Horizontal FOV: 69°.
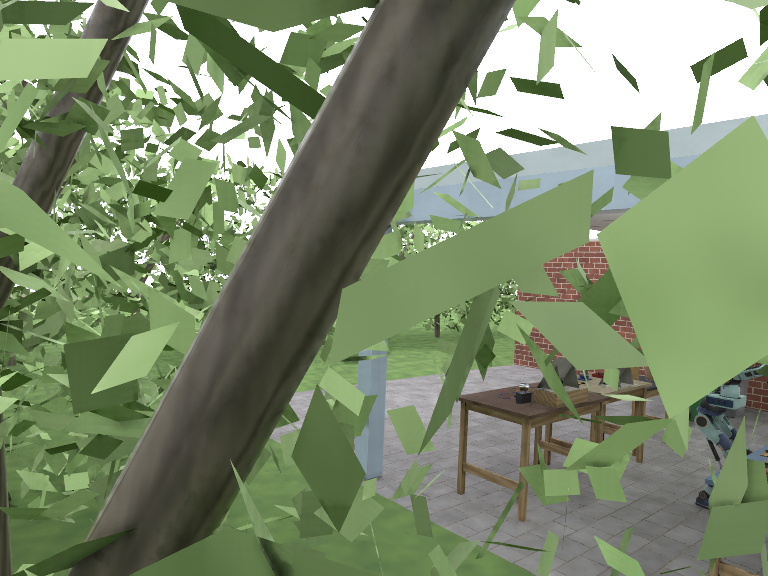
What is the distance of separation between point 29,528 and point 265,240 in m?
4.073

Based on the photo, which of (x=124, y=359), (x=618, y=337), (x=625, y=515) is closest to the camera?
(x=618, y=337)

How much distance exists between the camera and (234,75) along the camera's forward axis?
73.47 inches

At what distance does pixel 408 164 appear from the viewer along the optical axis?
0.720 m

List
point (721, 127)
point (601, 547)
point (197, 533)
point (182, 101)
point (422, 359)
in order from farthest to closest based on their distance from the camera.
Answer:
point (422, 359) → point (182, 101) → point (721, 127) → point (601, 547) → point (197, 533)

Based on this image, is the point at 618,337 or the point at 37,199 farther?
the point at 37,199

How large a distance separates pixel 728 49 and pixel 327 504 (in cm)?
214.8

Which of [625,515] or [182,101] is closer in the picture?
[182,101]

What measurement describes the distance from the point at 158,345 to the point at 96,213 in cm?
158.6

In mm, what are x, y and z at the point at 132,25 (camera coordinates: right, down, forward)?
(-1002, -1045, 2227)

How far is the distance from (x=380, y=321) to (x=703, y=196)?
0.299 meters

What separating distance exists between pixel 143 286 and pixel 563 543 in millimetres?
3247

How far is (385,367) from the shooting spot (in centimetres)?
488.2

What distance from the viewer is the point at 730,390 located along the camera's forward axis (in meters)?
4.450

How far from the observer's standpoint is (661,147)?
103.1cm

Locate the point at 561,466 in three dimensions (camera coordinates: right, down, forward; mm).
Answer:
(1699, 1708, 5351)

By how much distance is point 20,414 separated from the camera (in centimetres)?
635.7

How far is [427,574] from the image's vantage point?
3343mm

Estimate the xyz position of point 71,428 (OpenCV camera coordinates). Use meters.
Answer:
(-0.934, 0.420, 1.671)

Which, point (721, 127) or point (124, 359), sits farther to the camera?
point (721, 127)

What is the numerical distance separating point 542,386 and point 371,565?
6.409 ft

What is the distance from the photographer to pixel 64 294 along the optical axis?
2.760m

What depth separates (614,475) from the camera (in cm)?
138.3
